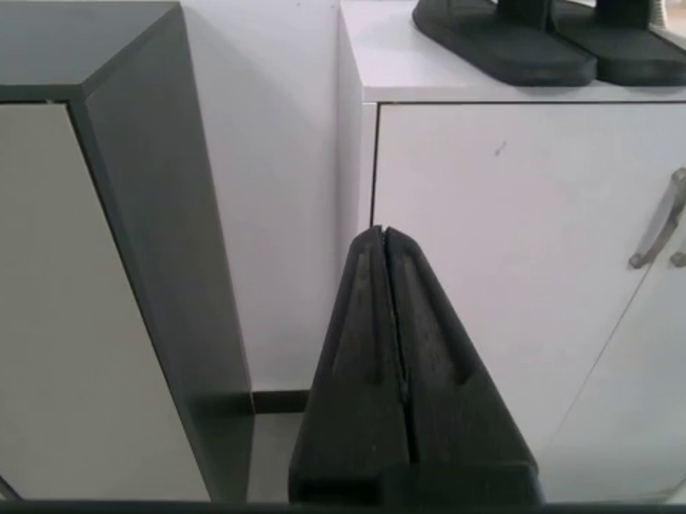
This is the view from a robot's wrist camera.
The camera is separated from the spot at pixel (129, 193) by 0.39 m.
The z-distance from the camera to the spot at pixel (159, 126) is 0.47 m.
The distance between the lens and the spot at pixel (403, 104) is 0.33 m.
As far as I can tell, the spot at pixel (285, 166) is 0.66 m from the camera.
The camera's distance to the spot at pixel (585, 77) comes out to 0.34 m.
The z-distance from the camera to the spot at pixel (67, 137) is 0.33 m.
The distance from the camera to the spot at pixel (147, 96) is 0.44 m.
